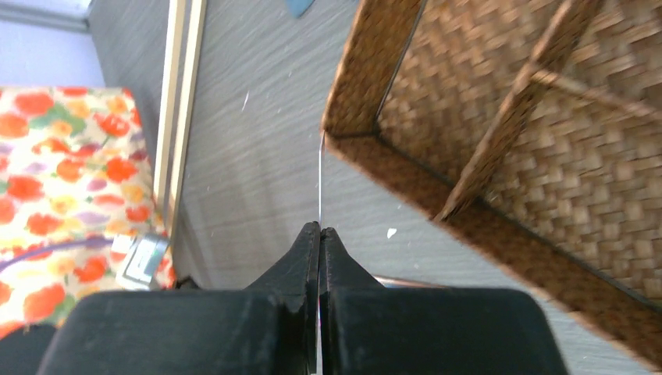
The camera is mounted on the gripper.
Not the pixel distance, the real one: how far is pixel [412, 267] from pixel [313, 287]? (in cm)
24.7cm

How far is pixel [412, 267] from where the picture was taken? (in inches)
12.1in

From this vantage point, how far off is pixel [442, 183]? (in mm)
274mm

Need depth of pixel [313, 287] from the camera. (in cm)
7.9cm

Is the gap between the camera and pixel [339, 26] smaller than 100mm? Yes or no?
no

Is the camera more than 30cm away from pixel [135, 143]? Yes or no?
yes

